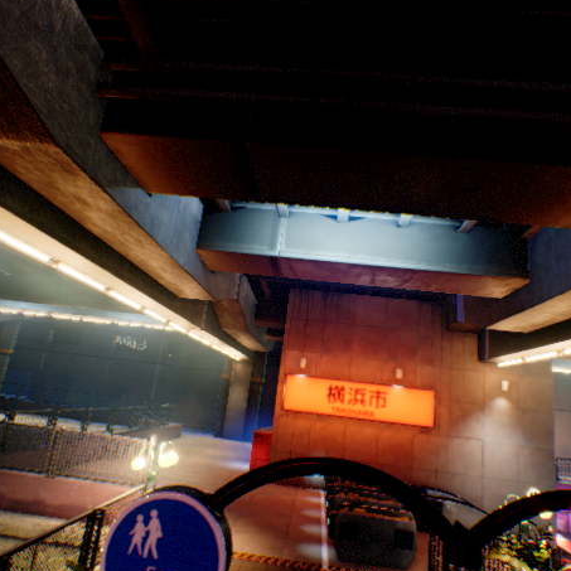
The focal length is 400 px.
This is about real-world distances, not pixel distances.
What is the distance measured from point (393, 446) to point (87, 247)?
1453 centimetres

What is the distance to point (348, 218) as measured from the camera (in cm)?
1213

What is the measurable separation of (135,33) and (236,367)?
90.4ft

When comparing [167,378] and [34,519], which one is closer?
[34,519]

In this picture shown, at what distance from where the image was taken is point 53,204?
321 inches

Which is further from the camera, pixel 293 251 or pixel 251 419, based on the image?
pixel 251 419

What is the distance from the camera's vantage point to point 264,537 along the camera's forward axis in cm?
1041

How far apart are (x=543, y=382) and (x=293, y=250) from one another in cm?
1371

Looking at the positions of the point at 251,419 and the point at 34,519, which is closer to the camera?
the point at 34,519

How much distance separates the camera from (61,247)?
877 centimetres

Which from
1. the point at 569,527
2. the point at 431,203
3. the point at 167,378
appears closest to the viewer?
the point at 431,203

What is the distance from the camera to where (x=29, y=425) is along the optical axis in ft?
35.9

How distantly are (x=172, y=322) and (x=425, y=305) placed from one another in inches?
455

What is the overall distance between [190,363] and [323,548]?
38.3 meters

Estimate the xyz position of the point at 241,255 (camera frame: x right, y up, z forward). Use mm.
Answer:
(-1315, 893, 12292)

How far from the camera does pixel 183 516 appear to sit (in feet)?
5.81

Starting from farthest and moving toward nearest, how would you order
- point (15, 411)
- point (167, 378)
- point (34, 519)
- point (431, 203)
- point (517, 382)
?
1. point (167, 378)
2. point (517, 382)
3. point (15, 411)
4. point (34, 519)
5. point (431, 203)

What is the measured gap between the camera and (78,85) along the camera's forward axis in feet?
21.0

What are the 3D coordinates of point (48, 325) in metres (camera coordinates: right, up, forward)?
(-26.64, -4.63, 46.32)

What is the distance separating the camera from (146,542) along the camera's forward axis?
1.75 m

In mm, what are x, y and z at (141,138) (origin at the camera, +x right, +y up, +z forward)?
(-2430, 2491, 7075)

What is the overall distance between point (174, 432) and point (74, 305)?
10527mm

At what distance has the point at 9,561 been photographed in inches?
211
